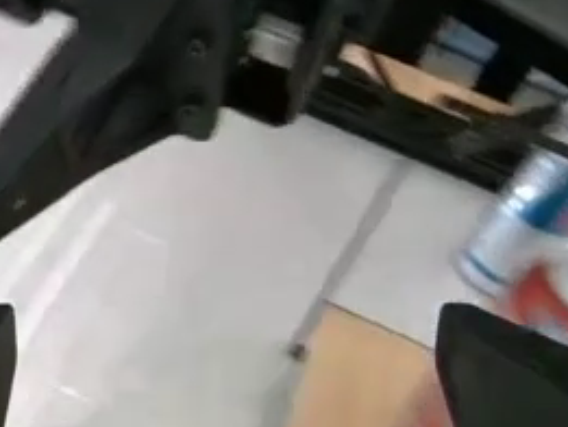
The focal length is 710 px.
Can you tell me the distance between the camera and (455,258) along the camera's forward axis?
1.830 ft

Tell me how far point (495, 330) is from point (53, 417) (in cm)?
29.6

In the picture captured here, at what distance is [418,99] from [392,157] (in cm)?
10.1

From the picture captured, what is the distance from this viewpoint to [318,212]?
0.54m

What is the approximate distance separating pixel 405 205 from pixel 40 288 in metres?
0.30

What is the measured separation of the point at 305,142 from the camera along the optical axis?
0.60 metres

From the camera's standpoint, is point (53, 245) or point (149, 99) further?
point (53, 245)

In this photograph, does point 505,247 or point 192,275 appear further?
point 505,247

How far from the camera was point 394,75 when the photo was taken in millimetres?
732

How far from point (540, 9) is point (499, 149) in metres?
0.31

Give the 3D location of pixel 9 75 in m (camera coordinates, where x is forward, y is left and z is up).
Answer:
(0.536, 0.220, 0.111)

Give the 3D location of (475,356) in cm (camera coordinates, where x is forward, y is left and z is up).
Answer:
(9.9, -2.5, -1.9)

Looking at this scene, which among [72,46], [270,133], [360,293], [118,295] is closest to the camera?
[72,46]

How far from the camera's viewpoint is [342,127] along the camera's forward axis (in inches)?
25.02

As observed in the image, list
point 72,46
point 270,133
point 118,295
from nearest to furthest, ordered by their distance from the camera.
point 72,46 < point 118,295 < point 270,133

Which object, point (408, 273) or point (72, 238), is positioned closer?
point (72, 238)

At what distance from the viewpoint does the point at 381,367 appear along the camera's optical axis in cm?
38.4

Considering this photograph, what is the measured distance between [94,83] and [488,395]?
3.57 inches

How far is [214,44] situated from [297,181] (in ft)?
1.36

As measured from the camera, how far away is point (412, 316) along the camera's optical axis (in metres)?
0.49

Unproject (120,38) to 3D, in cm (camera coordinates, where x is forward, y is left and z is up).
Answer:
(14.0, 3.3, 3.6)

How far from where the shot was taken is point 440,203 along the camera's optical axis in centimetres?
60.3

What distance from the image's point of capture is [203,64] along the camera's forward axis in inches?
6.01
